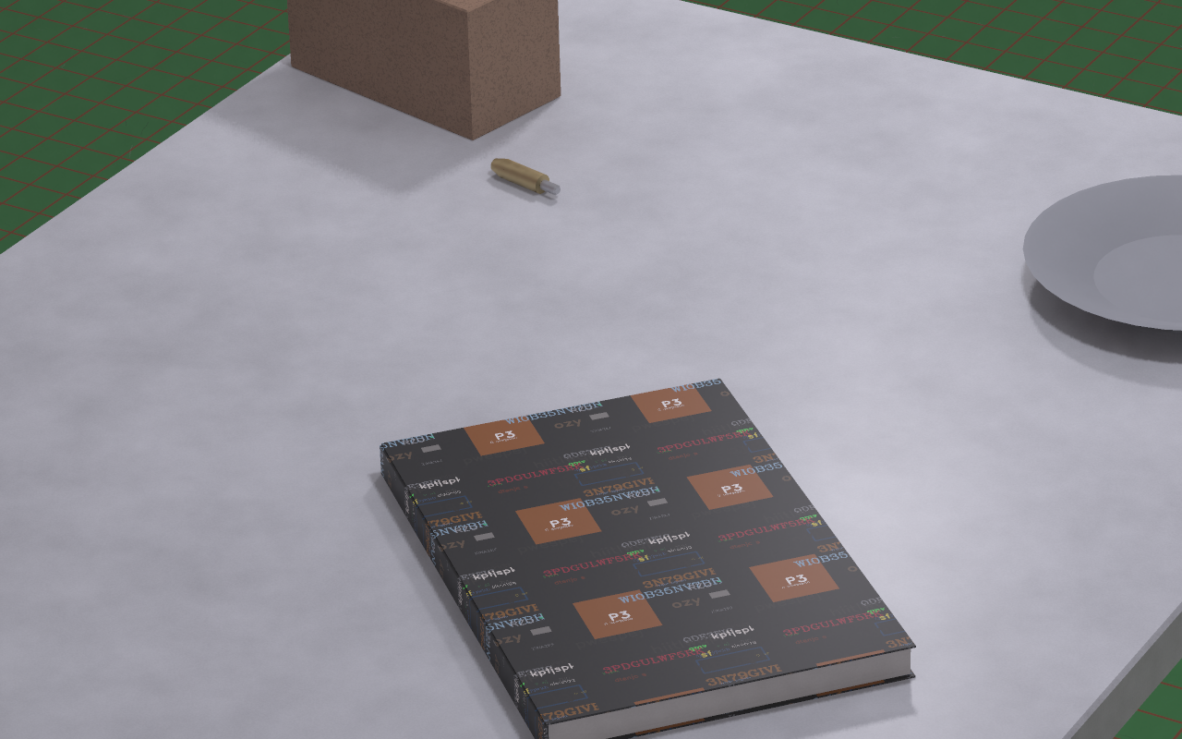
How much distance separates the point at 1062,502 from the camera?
209.2 cm

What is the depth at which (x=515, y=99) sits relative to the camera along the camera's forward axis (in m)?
2.436

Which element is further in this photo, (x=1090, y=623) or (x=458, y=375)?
(x=458, y=375)

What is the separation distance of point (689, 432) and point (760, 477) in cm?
5.2

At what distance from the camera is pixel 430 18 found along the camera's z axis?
2405 mm

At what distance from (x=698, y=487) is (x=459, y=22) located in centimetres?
40.6

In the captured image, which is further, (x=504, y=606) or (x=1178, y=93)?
(x=1178, y=93)

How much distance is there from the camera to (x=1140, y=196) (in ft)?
7.597

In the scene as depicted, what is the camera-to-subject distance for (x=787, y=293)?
2269 millimetres

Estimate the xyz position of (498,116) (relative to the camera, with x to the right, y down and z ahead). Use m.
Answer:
(-0.049, -0.134, 2.430)

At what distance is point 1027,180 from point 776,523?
1.258 feet

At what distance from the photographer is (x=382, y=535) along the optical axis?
2.083 metres

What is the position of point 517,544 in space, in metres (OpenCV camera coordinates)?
(-0.033, 0.078, 2.042)

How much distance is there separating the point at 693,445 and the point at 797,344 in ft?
0.437

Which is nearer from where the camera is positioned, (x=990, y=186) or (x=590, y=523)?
(x=590, y=523)

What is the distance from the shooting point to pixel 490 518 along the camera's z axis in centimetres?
206.1

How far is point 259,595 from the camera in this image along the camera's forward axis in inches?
80.37

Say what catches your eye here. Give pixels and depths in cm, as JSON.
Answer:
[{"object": "plug", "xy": [524, 176], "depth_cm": 236.7}]
